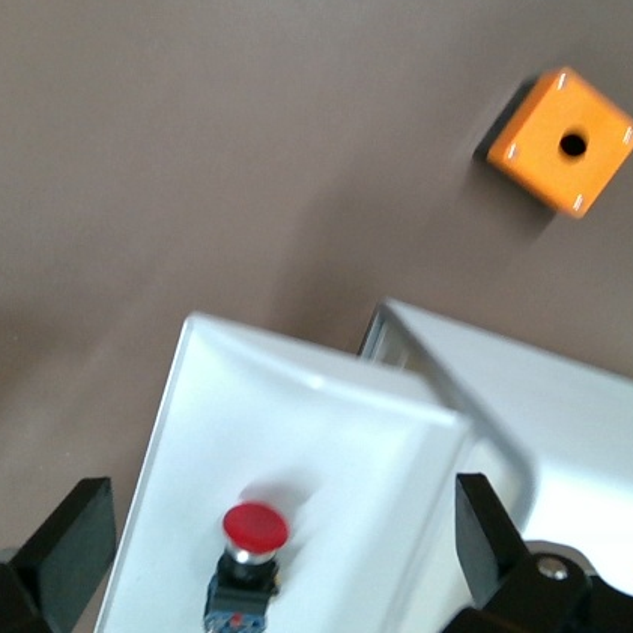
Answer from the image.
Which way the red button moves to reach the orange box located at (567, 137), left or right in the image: right.
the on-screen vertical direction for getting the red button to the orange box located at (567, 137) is up
